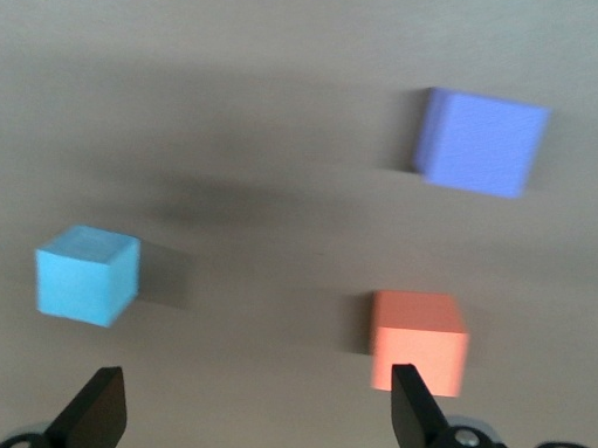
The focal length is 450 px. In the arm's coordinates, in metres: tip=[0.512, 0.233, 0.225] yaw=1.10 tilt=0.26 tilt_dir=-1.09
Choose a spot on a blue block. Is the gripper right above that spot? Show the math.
Blue block: pixel (89, 266)
Where the gripper would land: (314, 192)
Gap right in the picture ≈ -0.172 m
Gap up in the picture ≈ -0.047 m
Picture right, in the arm's axes = (cos(yaw), sin(yaw)) = (cos(1.10), sin(1.10)) = (0.454, 0.891)
Picture up, in the arm's axes = (-sin(yaw), cos(yaw)) = (-0.891, 0.454)
Move = gap right * picture right + gap up * picture up = -0.172 * (0.454, 0.891) + (-0.047) * (-0.891, 0.454) = (-0.036, -0.175) m
New position = tip + move = (0.512, 0.233) + (-0.036, -0.175) = (0.476, 0.058) m
Distance to move = sqrt((-0.036)^2 + (-0.175)^2) = 0.179 m
Lined up (within 0.02 m)? 0.179 >= 0.02, so no
